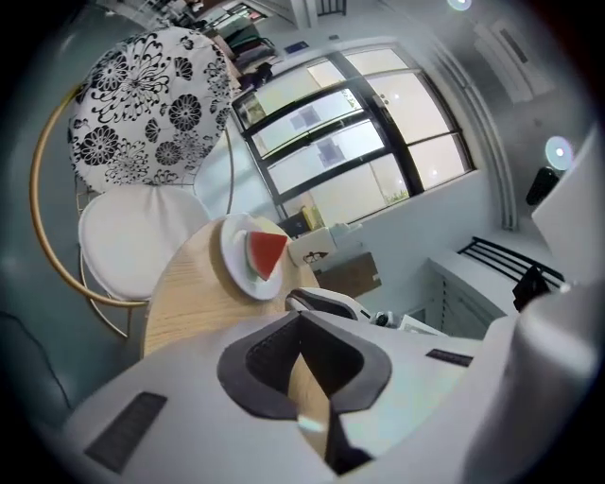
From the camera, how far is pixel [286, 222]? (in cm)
227 cm.
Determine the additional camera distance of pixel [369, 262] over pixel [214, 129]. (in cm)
181 cm.
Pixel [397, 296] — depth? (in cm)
232 cm.
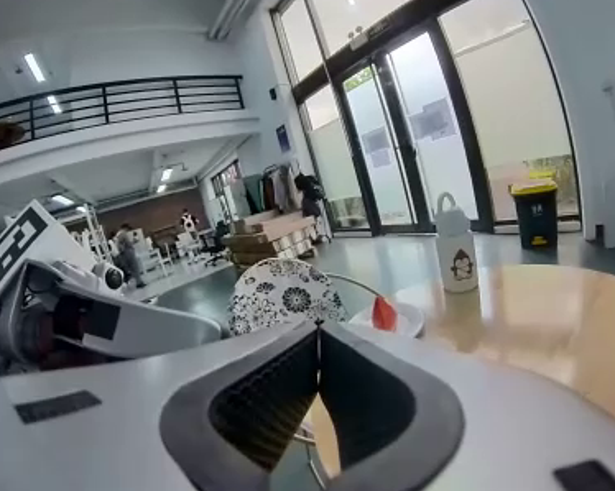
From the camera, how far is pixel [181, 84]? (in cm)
370 cm.
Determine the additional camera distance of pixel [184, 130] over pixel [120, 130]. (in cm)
64 cm.
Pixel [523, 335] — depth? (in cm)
31 cm.
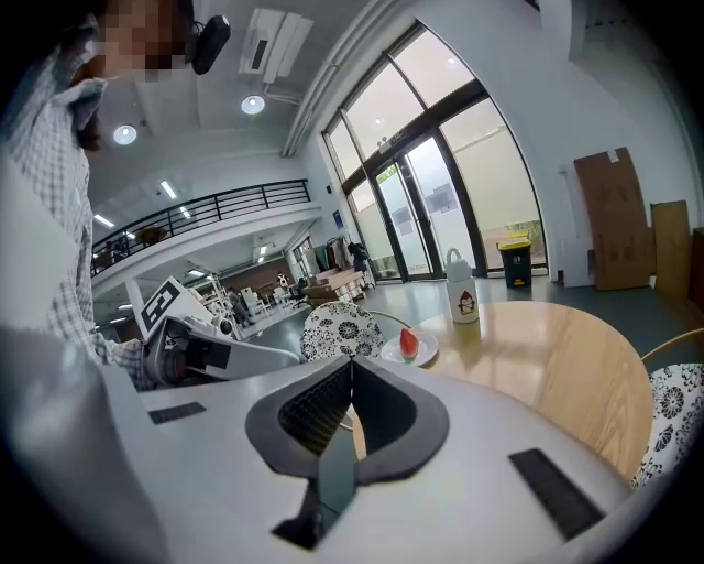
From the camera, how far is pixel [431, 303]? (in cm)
228 cm.
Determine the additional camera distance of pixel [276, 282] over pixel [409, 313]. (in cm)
350 cm.
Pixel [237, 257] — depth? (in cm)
487 cm.
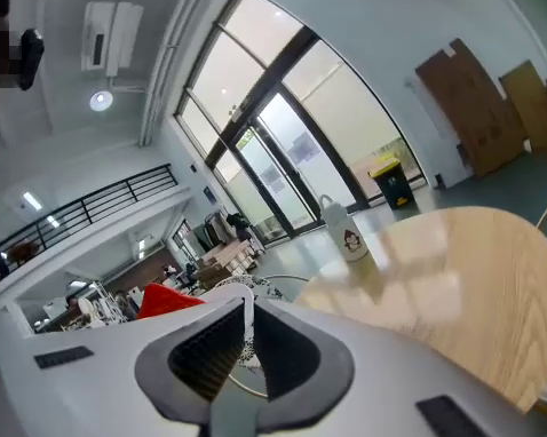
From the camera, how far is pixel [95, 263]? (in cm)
319 cm.
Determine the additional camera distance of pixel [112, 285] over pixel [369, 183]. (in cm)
128 cm.
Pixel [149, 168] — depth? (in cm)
402 cm.
